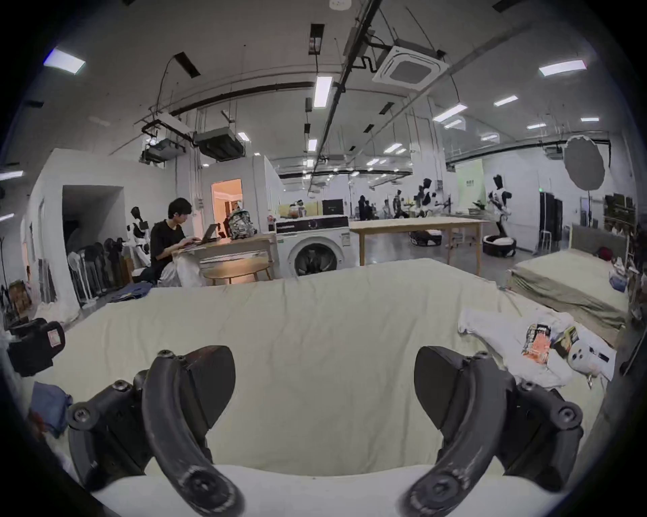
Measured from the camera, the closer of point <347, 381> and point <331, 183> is point <347, 381>.
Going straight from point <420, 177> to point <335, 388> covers 279.7 in.
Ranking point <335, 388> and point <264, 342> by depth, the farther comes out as point <264, 342>.
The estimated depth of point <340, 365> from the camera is 14.6 in.
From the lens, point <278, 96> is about 189.6 in away.
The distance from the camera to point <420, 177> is 227.1 in.
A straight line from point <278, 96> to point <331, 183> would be 162.8 in long.
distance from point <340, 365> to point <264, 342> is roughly 8.4 in
